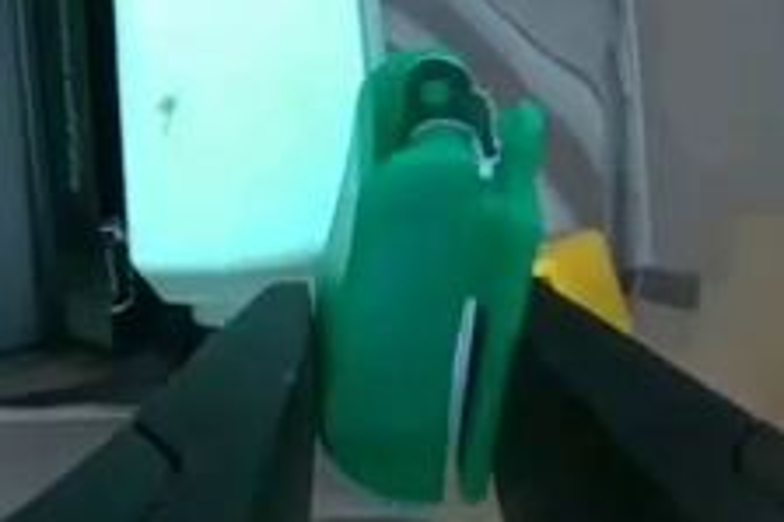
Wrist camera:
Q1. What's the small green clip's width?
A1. Something like 1.6 cm.

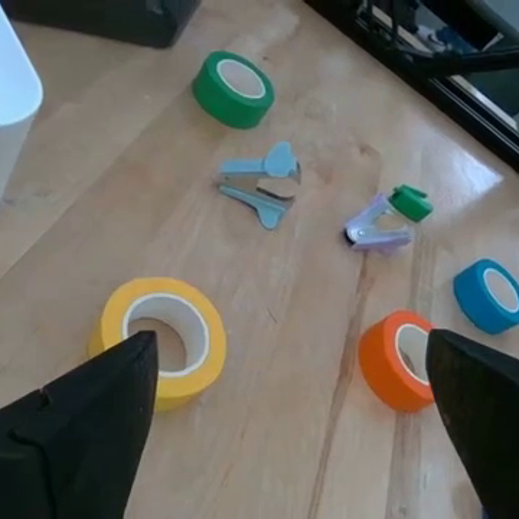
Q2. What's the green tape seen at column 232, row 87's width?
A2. Something like 5.8 cm.

